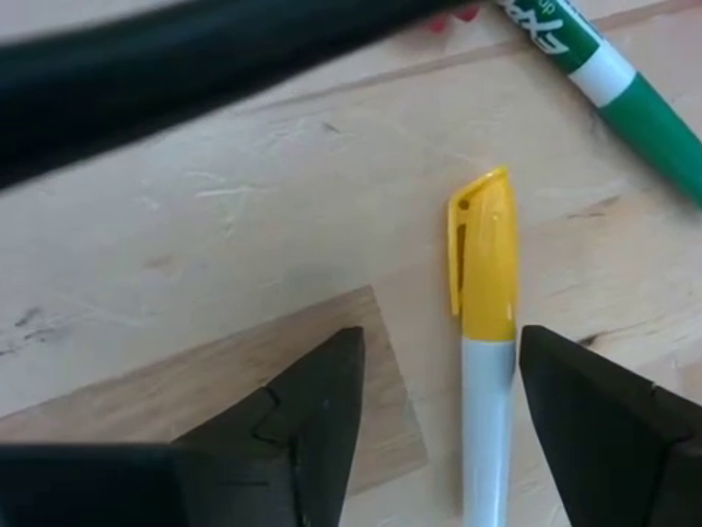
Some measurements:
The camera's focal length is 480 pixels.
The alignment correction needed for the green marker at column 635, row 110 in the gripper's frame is 1.3 in to the right and 2.1 in up.
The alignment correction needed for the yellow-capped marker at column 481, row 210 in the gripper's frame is 0.1 in to the right and 1.4 in up.
